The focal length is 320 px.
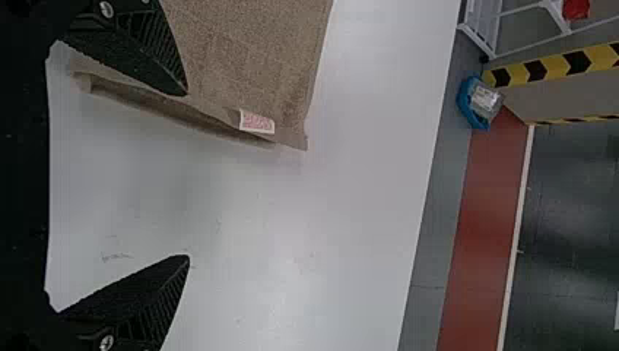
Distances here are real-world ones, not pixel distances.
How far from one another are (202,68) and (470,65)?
7.124 feet

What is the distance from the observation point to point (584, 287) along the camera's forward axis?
3.610 meters

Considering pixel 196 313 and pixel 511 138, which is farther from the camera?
pixel 511 138

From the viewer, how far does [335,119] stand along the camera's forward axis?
315 millimetres

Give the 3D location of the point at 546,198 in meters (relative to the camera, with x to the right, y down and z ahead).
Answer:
(2.110, 0.218, 2.850)

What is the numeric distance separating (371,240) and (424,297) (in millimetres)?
1653

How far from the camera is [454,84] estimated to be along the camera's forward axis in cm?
191.5

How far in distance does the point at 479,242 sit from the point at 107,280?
233.8 cm

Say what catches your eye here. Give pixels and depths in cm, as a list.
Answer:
- towel [241, 59]: 25.0 cm
- small pale label [257, 122]: 24.7 cm

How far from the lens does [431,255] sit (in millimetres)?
1814

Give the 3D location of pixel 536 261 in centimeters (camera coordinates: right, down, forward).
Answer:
(194.2, 75.9, 274.3)

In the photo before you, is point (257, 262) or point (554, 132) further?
point (554, 132)

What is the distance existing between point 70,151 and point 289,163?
15.8cm

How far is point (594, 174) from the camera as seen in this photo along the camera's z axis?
12.260 ft

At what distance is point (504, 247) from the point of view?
236.9cm

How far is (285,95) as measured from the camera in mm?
274

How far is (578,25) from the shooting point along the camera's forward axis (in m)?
1.679

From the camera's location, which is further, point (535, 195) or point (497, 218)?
point (535, 195)
